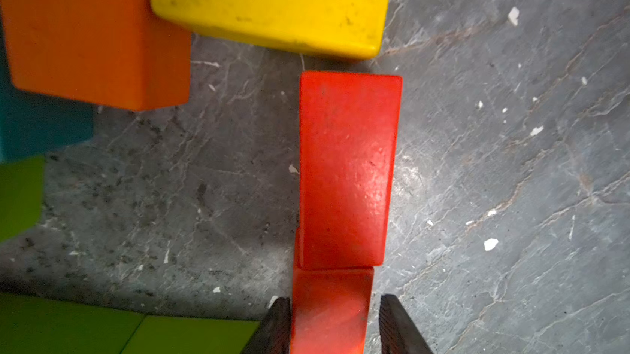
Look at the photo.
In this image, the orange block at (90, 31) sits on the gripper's left.
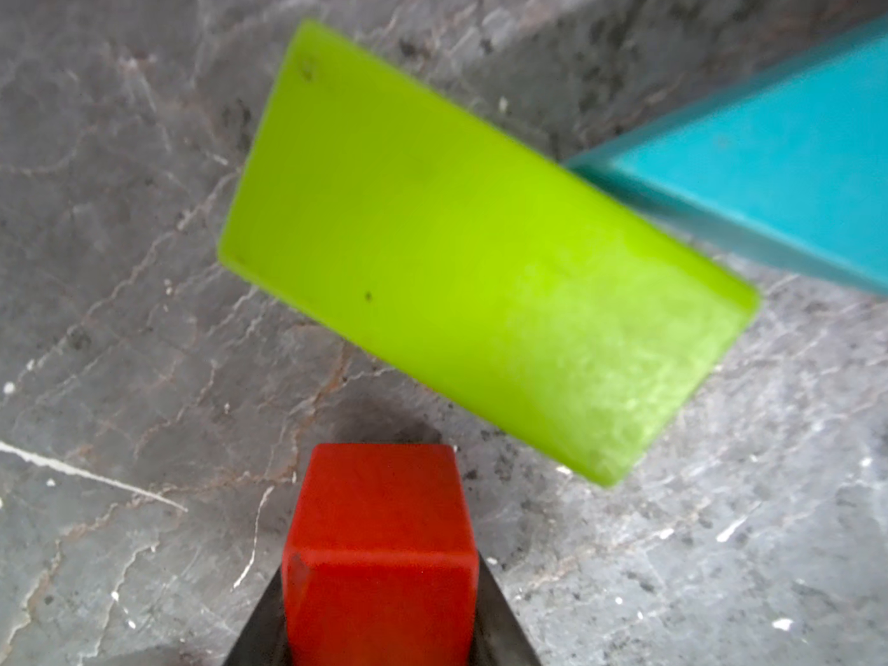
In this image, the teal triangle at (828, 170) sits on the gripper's right.
